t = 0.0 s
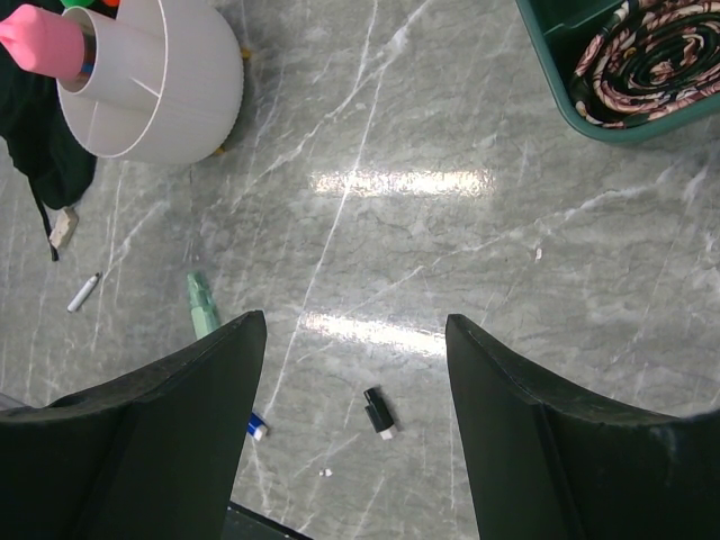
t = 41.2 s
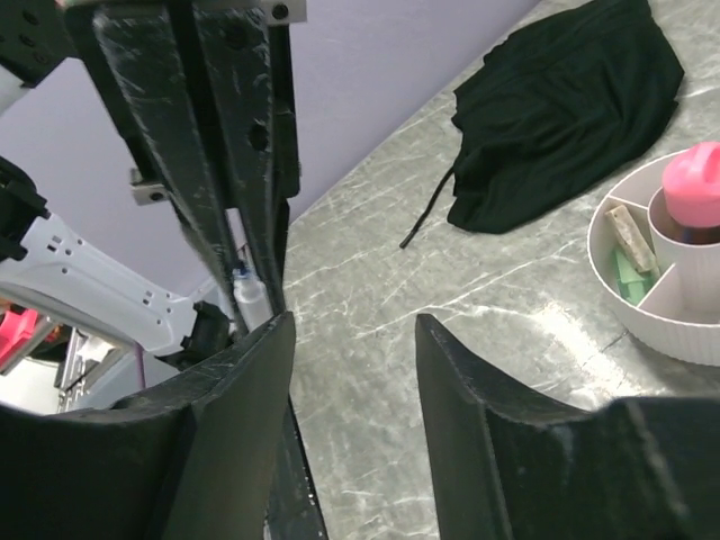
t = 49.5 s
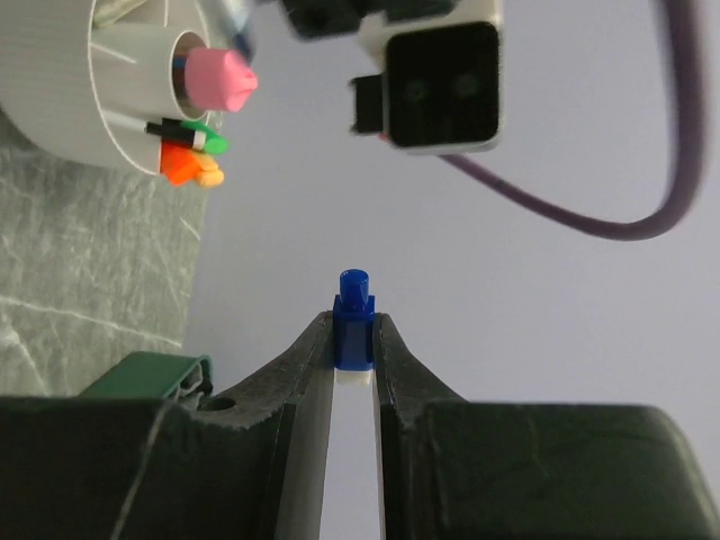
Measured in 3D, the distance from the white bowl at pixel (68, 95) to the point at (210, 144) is 10.3 cm.
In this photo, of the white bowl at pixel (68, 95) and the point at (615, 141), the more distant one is the point at (615, 141).
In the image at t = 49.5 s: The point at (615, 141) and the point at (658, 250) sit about 15.3 cm from each other.
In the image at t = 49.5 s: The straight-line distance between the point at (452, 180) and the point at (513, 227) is 10.2 cm.
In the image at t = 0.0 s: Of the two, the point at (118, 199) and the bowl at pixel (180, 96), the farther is the point at (118, 199).
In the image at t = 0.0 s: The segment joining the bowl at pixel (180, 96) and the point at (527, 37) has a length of 24.7 cm.
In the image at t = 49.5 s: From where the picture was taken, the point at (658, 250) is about 56.3 cm away.
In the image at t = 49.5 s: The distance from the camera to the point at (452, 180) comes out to 59.4 cm.
